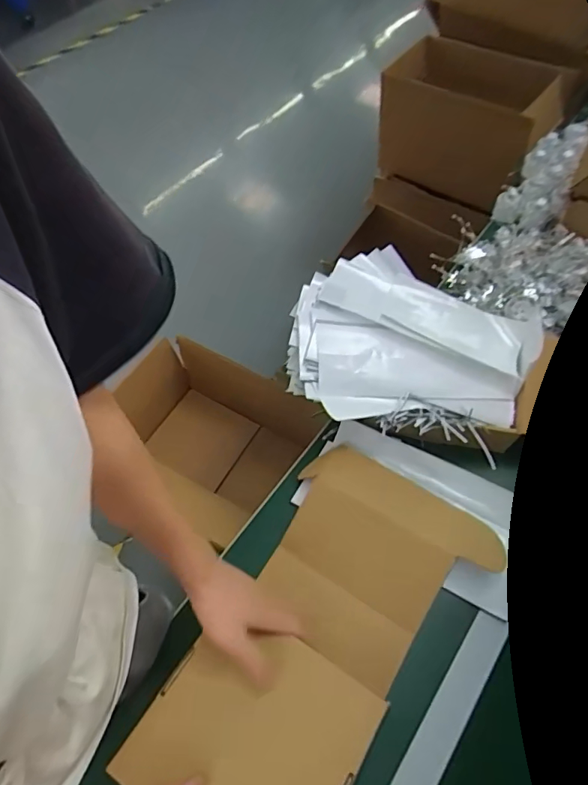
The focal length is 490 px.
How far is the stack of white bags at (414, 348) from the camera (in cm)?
71.0
